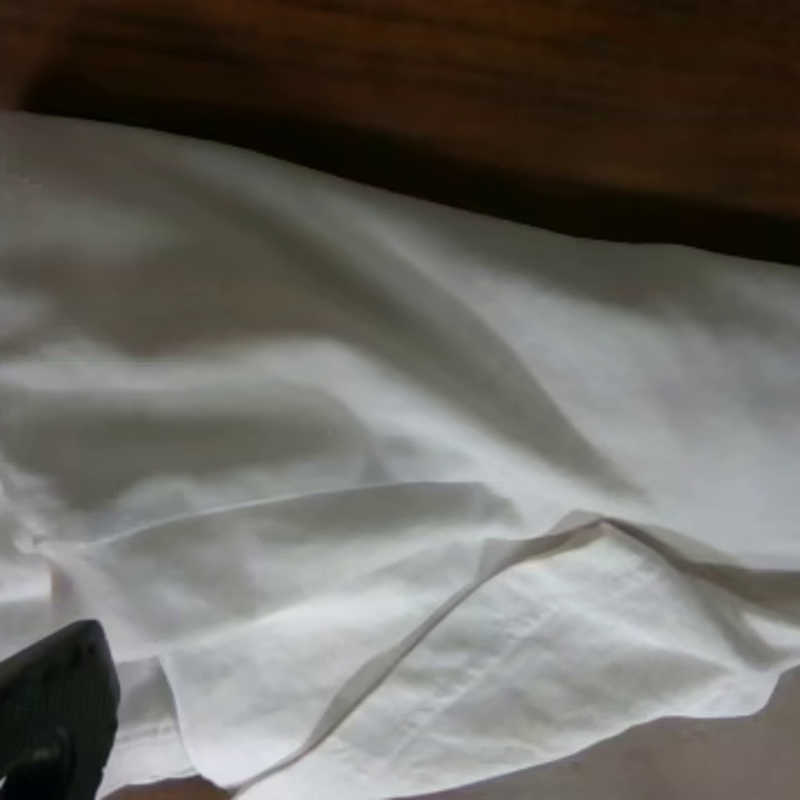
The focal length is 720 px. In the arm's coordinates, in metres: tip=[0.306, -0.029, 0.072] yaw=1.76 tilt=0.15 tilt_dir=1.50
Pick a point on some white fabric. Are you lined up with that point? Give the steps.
White fabric: pixel (461, 476)
Spot straight below the gripper: (424, 423)
Offset right in the image ≈ 0.007 m
Offset up in the image ≈ -0.016 m
Image right, in the arm's axes = (cos(yaw), sin(yaw)) = (cos(1.76), sin(1.76)) = (-0.188, 0.982)
Image up, in the arm's axes = (-sin(yaw), cos(yaw)) = (-0.982, -0.188)
Move = offset right × image right + offset up × image up = 0.007 × (-0.188, 0.982) + (-0.016) × (-0.982, -0.188) = (0.014, 0.010) m
Target = tip + move = (0.306, -0.029) + (0.014, 0.010) = (0.320, -0.019) m
Distance to move = √(0.014² + 0.010²) = 0.017 m
Lined up (within 0.02 m)? 0.017 < 0.02, so yes
